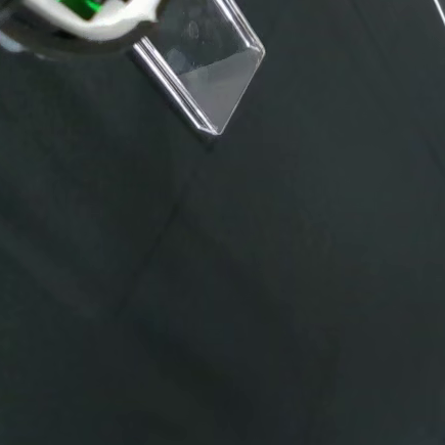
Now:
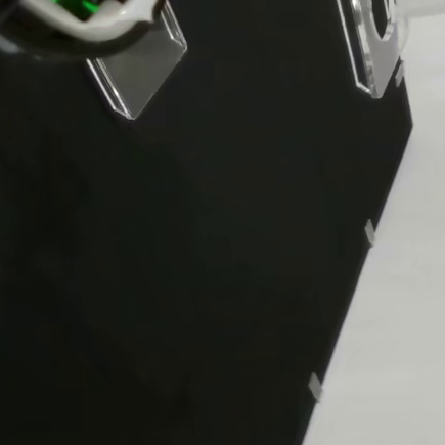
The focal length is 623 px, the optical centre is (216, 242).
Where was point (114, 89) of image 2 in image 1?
[197, 110]
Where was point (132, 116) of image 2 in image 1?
[218, 131]
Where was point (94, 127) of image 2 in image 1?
[181, 148]
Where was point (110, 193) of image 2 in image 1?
[207, 212]
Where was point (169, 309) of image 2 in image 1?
[286, 324]
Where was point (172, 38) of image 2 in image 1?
[248, 46]
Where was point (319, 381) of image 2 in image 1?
out of view
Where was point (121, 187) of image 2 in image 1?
[217, 205]
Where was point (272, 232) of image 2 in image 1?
[387, 229]
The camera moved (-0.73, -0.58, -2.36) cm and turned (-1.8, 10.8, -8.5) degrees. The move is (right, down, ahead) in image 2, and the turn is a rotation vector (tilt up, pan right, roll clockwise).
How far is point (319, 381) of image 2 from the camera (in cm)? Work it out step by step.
In image 1: out of view, so can't triangulate
Depth ~ 81.2 cm
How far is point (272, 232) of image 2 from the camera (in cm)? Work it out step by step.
In image 1: (387, 229)
Lens distortion: small
Without the rotation = (387, 229) rotated by (1.8, -10.8, 8.5) degrees = (267, 226)
Disparity in y = 226 - 232 = -6 px, too small to triangulate
Depth ~ 67.5 cm
